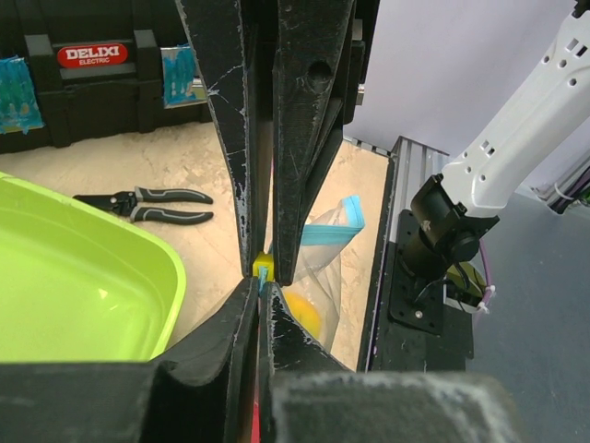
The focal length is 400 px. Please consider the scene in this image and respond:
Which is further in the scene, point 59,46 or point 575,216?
point 575,216

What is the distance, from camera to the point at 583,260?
2.164 ft

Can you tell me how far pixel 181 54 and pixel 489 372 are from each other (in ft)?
1.825

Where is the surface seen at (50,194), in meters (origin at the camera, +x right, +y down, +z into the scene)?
(-0.254, -0.028, 0.401)

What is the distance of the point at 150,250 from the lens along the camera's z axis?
40.4 cm

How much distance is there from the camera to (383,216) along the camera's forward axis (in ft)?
2.053

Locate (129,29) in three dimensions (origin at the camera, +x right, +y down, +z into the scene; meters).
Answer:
(-0.203, -0.236, 0.479)

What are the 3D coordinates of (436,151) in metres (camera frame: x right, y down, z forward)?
(0.269, -0.132, 0.766)

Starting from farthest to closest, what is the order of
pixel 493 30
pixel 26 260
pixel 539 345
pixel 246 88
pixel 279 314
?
pixel 493 30 → pixel 539 345 → pixel 26 260 → pixel 246 88 → pixel 279 314

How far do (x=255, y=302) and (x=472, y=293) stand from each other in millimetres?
500

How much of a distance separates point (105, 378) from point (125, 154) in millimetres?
600

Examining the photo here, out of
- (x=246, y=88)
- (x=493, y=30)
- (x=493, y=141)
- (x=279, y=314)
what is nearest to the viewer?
(x=279, y=314)

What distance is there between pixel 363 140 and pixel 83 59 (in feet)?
1.653

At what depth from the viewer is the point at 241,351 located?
84mm

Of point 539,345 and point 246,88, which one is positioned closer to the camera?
point 246,88

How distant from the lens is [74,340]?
39.2 centimetres

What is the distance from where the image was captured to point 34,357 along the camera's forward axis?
37.2 cm

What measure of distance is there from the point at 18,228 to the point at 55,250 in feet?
0.158

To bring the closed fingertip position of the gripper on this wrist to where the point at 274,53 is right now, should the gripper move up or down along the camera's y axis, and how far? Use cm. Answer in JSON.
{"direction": "up", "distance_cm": 8.3}

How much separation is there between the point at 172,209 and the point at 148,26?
0.760ft

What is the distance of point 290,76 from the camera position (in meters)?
0.124

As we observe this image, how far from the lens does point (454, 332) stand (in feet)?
1.659

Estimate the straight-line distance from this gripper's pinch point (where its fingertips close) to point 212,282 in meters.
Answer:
0.343

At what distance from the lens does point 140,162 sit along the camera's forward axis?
0.570 metres

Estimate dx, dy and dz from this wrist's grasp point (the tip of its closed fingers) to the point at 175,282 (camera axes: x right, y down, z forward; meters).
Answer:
(-0.103, 0.034, 0.232)

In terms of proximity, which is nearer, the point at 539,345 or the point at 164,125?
the point at 539,345

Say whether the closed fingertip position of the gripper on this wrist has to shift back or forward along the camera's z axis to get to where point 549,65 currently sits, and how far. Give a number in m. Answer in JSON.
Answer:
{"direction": "forward", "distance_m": 0.199}
